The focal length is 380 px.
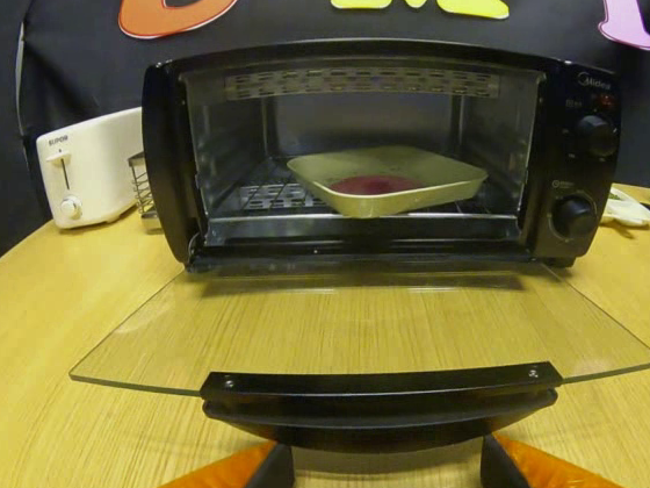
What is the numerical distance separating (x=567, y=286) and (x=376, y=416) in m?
0.210

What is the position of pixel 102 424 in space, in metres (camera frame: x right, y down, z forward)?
(-0.130, 0.103, 0.155)

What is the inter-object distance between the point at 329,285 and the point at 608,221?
0.340 metres

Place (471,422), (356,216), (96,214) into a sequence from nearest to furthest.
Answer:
(471,422) < (356,216) < (96,214)

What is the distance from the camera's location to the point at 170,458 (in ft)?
0.449

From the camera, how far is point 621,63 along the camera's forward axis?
485mm

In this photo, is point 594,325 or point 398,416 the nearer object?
point 398,416

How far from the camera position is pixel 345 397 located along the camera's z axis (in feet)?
0.348

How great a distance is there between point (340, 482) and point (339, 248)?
17.3cm

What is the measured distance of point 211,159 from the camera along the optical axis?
0.887ft

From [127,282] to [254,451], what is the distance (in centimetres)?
22.9

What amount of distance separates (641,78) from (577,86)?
2.089 ft

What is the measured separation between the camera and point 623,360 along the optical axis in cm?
15.6

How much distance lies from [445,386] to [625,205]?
0.432 m

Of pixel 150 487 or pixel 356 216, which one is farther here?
pixel 356 216

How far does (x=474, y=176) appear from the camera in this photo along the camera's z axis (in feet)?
0.827

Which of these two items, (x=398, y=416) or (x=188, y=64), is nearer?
(x=398, y=416)

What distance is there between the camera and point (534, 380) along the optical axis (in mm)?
100

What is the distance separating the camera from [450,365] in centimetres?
17.7

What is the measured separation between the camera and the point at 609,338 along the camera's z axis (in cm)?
17.5

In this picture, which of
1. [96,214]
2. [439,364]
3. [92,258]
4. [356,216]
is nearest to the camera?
[439,364]

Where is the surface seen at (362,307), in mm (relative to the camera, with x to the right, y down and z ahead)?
(24, 46, 235)

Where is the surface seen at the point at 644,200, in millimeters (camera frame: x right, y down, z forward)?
(486, -100, 417)
